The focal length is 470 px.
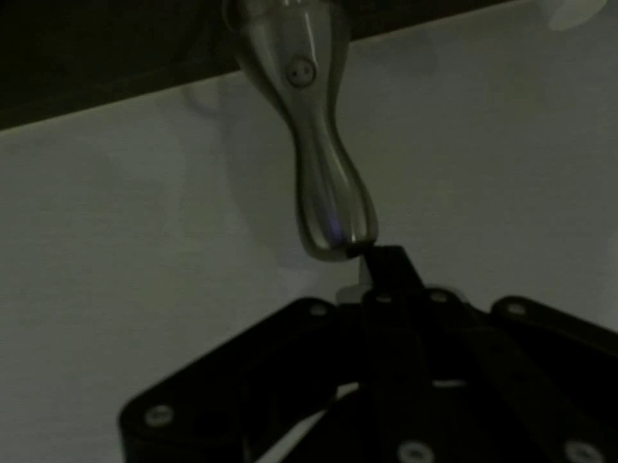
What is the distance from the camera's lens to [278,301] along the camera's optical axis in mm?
299

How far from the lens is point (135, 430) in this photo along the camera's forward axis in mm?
80

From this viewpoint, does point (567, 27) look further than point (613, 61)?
No

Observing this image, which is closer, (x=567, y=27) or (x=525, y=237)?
(x=567, y=27)

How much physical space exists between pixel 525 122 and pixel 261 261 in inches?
7.35

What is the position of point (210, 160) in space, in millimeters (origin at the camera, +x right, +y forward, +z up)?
(-64, 303, 46)

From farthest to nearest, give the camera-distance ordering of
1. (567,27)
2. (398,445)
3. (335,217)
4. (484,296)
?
(484,296), (567,27), (335,217), (398,445)

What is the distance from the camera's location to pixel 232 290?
30.1cm

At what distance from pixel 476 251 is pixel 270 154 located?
0.143 meters

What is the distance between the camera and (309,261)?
0.984ft

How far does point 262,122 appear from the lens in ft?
0.992

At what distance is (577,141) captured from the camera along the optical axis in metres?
0.295

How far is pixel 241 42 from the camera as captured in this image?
0.186 metres

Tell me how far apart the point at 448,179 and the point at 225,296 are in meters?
0.159

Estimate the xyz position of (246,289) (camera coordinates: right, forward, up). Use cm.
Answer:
(-4.0, 30.0, -3.7)

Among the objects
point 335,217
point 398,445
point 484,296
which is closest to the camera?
point 398,445

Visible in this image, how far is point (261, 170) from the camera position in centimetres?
30.2

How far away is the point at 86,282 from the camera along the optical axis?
304 millimetres

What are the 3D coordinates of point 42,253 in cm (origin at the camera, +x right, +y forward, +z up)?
(-17.4, 30.6, -1.5)

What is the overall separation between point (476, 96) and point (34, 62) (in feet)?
0.924

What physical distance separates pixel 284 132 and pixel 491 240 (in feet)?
0.479

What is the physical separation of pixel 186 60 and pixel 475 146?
189 millimetres

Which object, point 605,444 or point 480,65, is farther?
point 480,65
